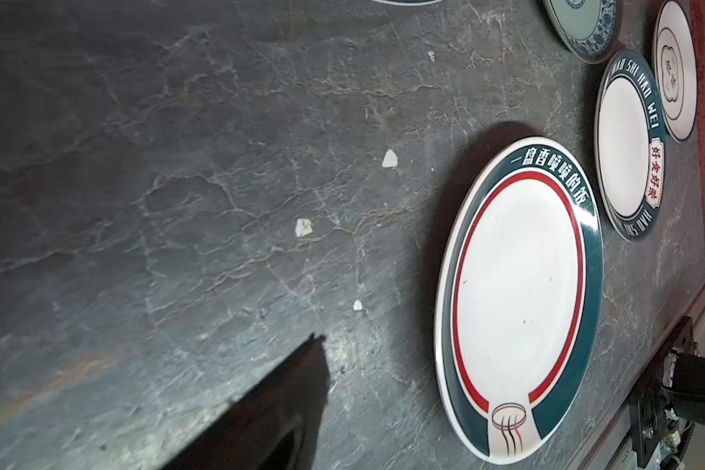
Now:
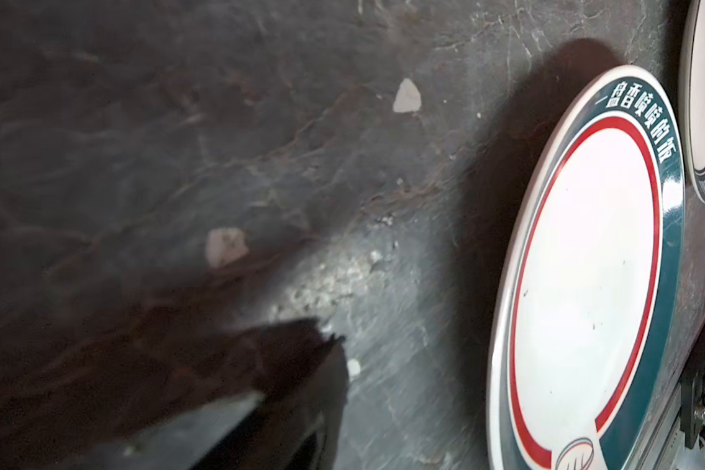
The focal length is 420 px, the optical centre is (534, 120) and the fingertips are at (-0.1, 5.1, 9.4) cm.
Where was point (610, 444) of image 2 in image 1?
[540, 414]
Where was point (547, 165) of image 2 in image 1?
[471, 198]
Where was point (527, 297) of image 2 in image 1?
[466, 284]
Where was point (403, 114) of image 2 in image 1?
[387, 168]
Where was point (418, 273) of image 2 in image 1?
[395, 258]
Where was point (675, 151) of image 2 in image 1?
[588, 197]
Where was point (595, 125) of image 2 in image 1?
[515, 177]
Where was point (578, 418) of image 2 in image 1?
[514, 389]
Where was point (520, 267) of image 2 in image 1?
[458, 262]
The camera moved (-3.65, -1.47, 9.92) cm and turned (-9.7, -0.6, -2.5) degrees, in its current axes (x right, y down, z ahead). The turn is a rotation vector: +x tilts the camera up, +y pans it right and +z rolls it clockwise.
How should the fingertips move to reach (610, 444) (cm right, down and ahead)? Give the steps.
Same point in image 1: (540, 414)
Lens distortion: small
With the camera's turn undone = (540, 414) rotated by (9.7, 0.6, 2.5) degrees = (533, 319)
Parallax in y = 319 − 444 = -125 px
Pixels from centre = 319 − 120 = 199 px
Depth = (focal length × move down − pixels from centre × move ahead) / parallax = (420 × (-1.47) − 199 × 9.92) / (-125) = (-617.4 − 1974.08) / (-125) = -2591.48 / (-125) = 20.7 cm
Right of the camera ≈ 3.8 cm
Down from the camera ≈ 15.0 cm
From the fingertips = (right, down, depth) − fingertips = (3.8, 15.0, 20.7) − (-0.1, 5.1, 9.4) = (3.9, 9.9, 11.3) cm
Would the fingertips close on that exact spot? no
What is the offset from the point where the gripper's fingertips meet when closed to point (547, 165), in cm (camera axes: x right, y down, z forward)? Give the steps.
Same point in image 1: (471, 198)
Lens distortion: small
With the camera's turn undone = (471, 198) rotated by (9.7, 0.6, 2.5) degrees = (475, 123)
Parallax in x = 475 − 547 = -72 px
Pixels from centre = 475 − 534 = -59 px
Depth = (focal length × move right − pixels from centre × move ahead) / parallax = (420 × (-3.65) − (-59) × 9.92) / (-72) = (-1533 − (-585.28)) / (-72) = -947.72 / (-72) = 13.2 cm
Right of the camera = (x − centre x) × depth / focal length = (547 − 534) × 13.2 / 420 = 0.4 cm
Down from the camera = (y − centre y) × depth / focal length = (165 − 120) × 13.2 / 420 = 1.4 cm
From the fingertips = (right, down, depth) − fingertips = (0.4, 1.4, 13.2) − (-0.1, 5.1, 9.4) = (0.5, -3.7, 3.8) cm
Would the fingertips close on that exact spot? no
